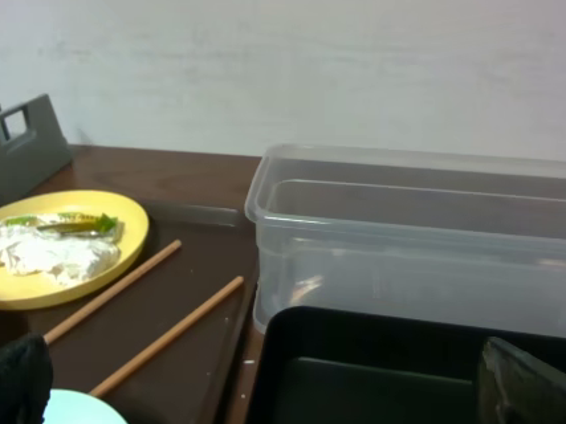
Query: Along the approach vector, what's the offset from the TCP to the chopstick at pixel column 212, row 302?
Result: Around 22.1cm.
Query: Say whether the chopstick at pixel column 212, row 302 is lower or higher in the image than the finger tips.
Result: Higher.
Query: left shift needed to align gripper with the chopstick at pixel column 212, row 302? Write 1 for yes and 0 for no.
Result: 1
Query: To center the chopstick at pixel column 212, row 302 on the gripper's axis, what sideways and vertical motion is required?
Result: 3.8cm left, 14.0cm down.
